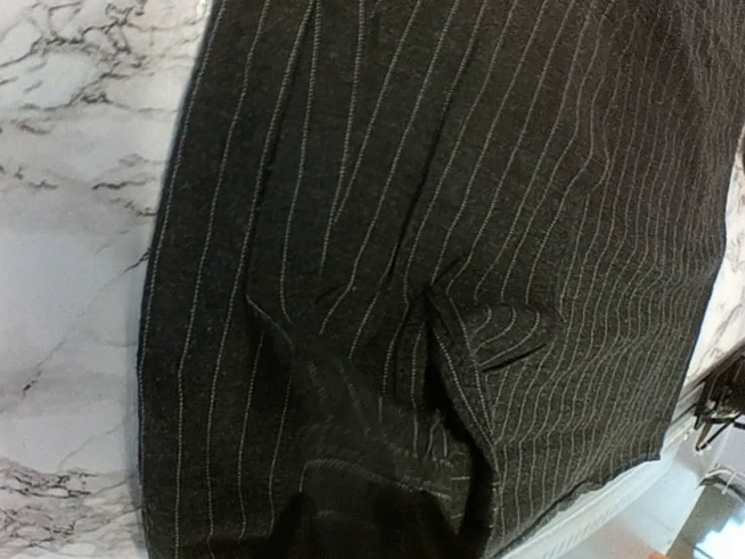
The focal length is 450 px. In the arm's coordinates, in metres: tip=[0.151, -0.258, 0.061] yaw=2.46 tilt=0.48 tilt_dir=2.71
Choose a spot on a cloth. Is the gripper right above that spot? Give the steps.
Cloth: at (457, 217)
Spot straight below the gripper: (299, 419)
Error right in the image ≈ 0.058 m
Error up in the image ≈ 0.054 m
Image right, in the arm's axes = (cos(yaw), sin(yaw)) = (cos(2.46), sin(2.46)) = (-0.777, 0.630)
Image up, in the arm's axes = (-sin(yaw), cos(yaw)) = (-0.630, -0.777)
Move = error right × image right + error up × image up = 0.058 × (-0.777, 0.630) + 0.054 × (-0.630, -0.777) = (-0.079, -0.005) m
Goal = tip + move = (0.151, -0.258) + (-0.079, -0.005) = (0.072, -0.263) m
Length of the move = √((-0.079)² + (-0.005)²) = 0.079 m
Lined up (within 0.02 m)? 0.079 ≥ 0.02, so no
